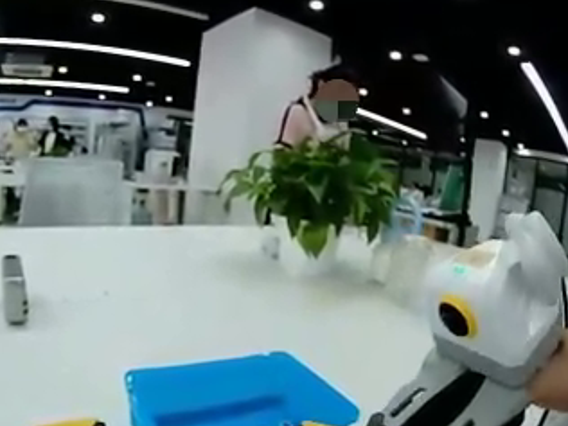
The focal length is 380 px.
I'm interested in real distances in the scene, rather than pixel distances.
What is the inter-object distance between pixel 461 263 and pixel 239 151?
9.942ft

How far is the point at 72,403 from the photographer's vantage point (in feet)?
0.928

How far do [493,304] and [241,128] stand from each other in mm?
3103

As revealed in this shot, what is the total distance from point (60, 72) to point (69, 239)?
4.830 meters

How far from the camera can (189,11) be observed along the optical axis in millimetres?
3593

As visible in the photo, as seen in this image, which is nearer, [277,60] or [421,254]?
[421,254]

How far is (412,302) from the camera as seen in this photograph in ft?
2.503

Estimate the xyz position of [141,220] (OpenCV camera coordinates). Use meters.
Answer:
(-1.434, 0.065, 3.638)

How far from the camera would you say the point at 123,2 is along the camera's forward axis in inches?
127.91

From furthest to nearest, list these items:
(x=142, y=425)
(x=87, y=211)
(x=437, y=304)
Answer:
(x=87, y=211), (x=142, y=425), (x=437, y=304)

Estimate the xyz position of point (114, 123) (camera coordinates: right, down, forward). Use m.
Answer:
(-2.297, -1.289, 4.777)

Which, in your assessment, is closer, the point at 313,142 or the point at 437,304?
the point at 437,304

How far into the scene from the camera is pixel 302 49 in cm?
339.7

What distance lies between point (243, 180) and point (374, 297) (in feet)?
1.257

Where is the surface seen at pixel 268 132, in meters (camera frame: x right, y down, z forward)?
(-0.118, -0.702, 3.258)

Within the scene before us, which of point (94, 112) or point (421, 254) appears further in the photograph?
point (94, 112)

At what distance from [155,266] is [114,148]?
133.96 inches

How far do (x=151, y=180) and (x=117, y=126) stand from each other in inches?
80.05

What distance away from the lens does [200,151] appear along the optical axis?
141.92 inches

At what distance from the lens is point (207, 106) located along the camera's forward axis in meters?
3.567

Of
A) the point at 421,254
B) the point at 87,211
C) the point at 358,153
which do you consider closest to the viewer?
the point at 421,254

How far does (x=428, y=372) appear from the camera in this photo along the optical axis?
21.5cm

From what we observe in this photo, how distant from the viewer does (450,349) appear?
0.204m
